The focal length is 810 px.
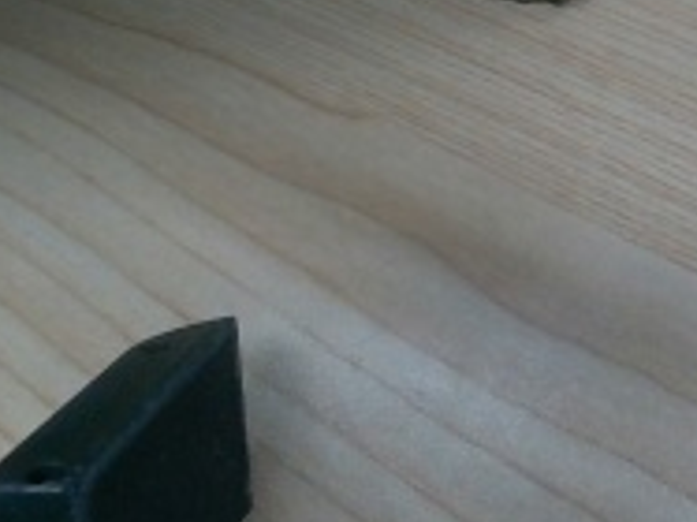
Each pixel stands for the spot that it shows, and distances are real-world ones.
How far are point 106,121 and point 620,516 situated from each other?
0.333 feet

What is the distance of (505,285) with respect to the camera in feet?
0.375

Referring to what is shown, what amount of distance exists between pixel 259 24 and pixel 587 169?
0.064 m

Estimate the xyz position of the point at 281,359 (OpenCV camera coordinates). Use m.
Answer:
(-0.009, 0.014, 0.113)

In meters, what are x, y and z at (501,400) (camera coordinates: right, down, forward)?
(0.020, 0.018, 0.104)

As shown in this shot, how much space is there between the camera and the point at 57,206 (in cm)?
13.3

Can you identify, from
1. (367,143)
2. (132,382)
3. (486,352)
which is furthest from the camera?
(367,143)

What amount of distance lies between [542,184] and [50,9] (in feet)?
0.311

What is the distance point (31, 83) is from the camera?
0.487 ft

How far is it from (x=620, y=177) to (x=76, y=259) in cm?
8.2

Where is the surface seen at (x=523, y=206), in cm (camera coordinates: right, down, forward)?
(2.7, -0.8, 12.1)

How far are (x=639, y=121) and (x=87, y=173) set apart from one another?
3.45 inches

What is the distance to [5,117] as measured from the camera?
145mm

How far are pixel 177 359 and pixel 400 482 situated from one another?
0.111ft

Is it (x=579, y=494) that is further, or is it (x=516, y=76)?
(x=516, y=76)

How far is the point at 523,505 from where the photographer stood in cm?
9.6

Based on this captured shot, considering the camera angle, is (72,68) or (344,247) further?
(72,68)

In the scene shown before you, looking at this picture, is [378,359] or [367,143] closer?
[378,359]

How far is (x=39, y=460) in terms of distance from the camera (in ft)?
0.221

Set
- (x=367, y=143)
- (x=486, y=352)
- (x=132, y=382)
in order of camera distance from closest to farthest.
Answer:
(x=132, y=382) → (x=486, y=352) → (x=367, y=143)

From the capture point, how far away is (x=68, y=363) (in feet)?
0.384

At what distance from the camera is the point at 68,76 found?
148 mm

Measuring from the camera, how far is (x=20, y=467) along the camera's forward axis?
66 mm
